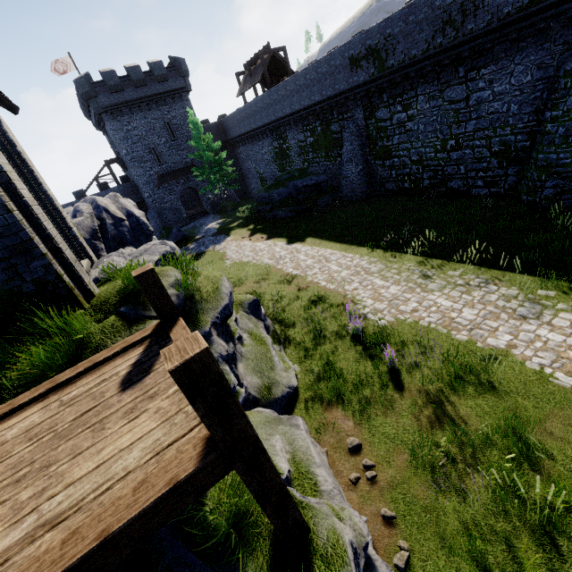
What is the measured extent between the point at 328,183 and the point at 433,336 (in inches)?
892

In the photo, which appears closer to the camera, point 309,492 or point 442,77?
point 309,492

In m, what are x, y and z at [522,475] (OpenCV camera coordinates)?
(3.92, 3.13, 4.74)

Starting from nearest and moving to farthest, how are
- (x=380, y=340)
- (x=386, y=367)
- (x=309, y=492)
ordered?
(x=309, y=492) → (x=386, y=367) → (x=380, y=340)

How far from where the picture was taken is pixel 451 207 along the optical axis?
15719mm

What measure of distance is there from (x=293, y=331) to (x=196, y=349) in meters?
8.35

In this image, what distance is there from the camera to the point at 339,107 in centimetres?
2248

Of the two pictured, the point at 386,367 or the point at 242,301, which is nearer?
the point at 386,367

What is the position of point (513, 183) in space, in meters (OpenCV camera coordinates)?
(12.34, -5.55, 15.52)

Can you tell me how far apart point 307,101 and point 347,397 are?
81.9 feet

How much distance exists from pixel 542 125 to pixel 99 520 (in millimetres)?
19094

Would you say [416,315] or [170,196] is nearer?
[416,315]

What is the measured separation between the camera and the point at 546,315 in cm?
785

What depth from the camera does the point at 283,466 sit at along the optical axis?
15.9 ft

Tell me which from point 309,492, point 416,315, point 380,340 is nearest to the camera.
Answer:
point 309,492

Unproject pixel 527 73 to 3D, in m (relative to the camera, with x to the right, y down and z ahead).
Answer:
(11.02, -9.68, 13.04)

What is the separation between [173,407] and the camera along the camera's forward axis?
337cm

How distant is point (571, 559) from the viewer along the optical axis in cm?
404

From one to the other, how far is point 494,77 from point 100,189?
42.7 m

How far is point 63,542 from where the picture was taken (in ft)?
7.54

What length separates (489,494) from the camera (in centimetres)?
482

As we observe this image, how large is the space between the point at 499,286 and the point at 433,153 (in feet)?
40.9

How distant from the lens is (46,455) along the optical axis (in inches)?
130
